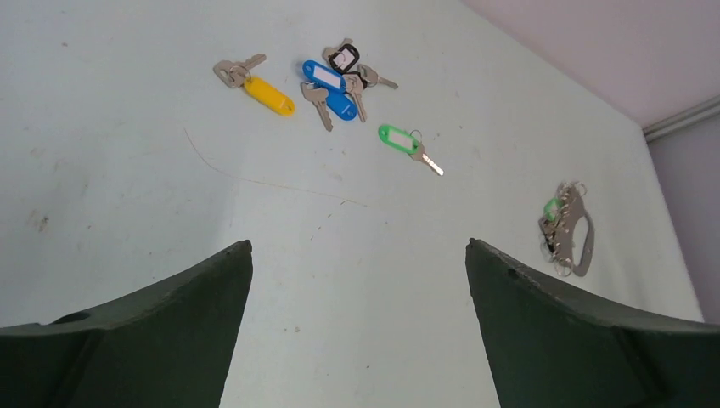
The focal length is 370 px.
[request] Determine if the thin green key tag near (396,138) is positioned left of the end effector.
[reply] No.
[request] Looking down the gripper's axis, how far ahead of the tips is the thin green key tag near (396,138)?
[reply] Along the tool axis, the thin green key tag near (396,138) sits beyond the tool tip by 21.9 cm.
